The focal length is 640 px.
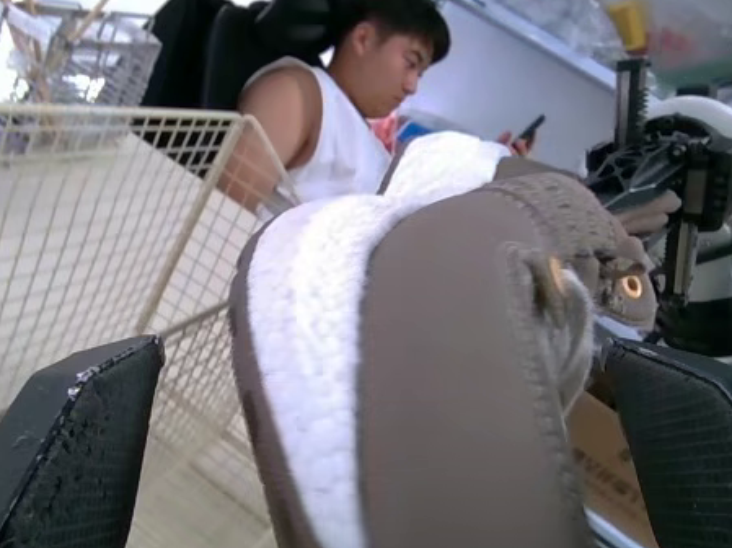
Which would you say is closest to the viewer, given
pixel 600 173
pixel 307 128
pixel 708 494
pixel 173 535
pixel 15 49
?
pixel 708 494

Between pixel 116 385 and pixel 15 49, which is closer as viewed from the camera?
pixel 116 385

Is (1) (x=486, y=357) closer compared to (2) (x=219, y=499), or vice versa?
(1) (x=486, y=357)

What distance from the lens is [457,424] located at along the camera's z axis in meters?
0.087

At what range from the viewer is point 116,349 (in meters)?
0.086

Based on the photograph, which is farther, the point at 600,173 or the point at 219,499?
the point at 219,499

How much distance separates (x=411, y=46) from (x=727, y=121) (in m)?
0.822

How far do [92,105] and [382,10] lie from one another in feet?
1.722

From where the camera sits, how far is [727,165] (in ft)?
0.853

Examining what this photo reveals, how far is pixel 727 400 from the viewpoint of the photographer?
7.7 centimetres

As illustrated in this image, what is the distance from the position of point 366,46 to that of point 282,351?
1034mm

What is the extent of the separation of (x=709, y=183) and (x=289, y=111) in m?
0.827

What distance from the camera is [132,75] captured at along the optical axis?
2.399 ft

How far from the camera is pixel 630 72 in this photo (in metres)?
0.277

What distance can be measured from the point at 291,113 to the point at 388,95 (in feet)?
0.562

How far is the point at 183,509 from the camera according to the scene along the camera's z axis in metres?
0.387

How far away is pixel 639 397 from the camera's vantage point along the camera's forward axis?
93 mm

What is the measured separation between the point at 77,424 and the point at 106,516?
14mm

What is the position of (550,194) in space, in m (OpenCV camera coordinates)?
(0.048, -0.021, 0.174)

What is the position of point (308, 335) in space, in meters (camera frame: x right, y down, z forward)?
(-0.009, 0.009, 0.095)

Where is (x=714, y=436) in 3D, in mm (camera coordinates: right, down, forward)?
(42, 19, 78)

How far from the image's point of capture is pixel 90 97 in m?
0.692

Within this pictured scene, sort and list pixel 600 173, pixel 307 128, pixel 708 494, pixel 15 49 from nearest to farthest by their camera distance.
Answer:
1. pixel 708 494
2. pixel 600 173
3. pixel 15 49
4. pixel 307 128
